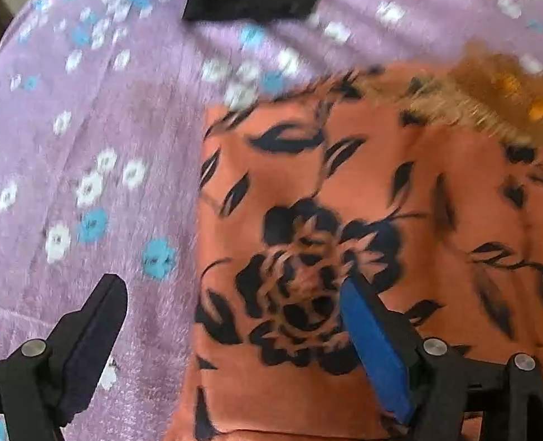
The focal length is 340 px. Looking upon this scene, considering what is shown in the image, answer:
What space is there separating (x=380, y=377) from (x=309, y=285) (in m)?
0.056

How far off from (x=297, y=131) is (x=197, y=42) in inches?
6.00

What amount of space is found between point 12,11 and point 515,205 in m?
1.060

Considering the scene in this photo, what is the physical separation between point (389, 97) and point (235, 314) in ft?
0.485

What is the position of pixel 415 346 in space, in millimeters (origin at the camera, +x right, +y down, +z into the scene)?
(37, 33, 79)

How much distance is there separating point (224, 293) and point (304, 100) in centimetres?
10.8

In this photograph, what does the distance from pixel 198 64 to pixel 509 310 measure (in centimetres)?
25.0

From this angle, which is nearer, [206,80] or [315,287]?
[315,287]

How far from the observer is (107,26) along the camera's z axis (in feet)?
0.952

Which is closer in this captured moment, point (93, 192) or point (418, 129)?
point (418, 129)

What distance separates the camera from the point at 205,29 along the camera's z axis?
0.253 metres

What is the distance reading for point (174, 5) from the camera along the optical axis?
0.281 meters

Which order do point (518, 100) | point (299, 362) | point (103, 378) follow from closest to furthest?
point (299, 362)
point (103, 378)
point (518, 100)

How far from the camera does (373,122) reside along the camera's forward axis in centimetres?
15.4

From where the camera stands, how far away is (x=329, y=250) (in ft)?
0.449

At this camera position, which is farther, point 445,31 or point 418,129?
point 445,31

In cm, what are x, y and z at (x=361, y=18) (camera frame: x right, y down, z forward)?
(7.8, -16.2, 23.8)

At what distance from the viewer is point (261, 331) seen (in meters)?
0.124

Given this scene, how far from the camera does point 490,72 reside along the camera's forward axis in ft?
0.573

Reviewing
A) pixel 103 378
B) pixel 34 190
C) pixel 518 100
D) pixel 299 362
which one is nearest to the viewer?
pixel 299 362

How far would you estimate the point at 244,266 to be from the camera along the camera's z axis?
5.37 inches

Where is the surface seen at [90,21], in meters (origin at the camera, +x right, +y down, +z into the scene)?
(-0.205, -0.227, 0.303)

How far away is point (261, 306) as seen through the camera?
0.424 feet
